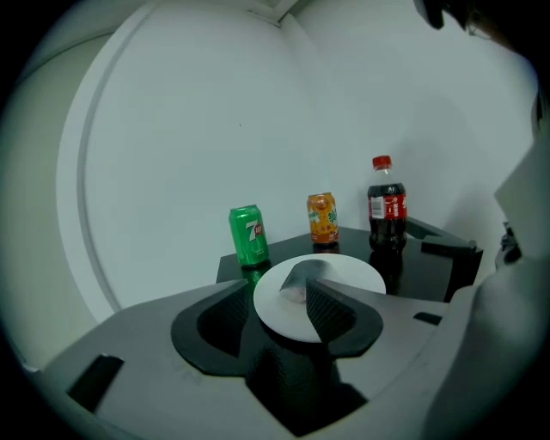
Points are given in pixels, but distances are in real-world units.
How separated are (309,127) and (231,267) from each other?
610 mm

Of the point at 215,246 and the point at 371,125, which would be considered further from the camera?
the point at 371,125

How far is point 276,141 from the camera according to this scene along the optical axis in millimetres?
421

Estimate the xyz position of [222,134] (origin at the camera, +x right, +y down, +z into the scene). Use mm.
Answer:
(-166, -249, 330)

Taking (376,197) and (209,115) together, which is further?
(209,115)

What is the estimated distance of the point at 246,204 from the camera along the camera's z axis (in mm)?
371

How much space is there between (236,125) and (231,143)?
7.1 cm

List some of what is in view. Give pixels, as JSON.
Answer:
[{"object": "plate", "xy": [351, 274]}]

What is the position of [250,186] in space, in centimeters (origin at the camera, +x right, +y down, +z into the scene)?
(-8.2, -9.7, 37.8)

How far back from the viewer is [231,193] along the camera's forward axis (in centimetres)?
35.0

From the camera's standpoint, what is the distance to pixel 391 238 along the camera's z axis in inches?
6.20

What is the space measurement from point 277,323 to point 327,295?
2.78 inches

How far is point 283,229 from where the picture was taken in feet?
1.40

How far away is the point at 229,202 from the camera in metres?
0.35

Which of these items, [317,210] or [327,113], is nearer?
[317,210]

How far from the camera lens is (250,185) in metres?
0.38

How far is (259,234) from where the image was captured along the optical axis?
0.24m

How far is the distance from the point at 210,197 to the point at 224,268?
0.19m
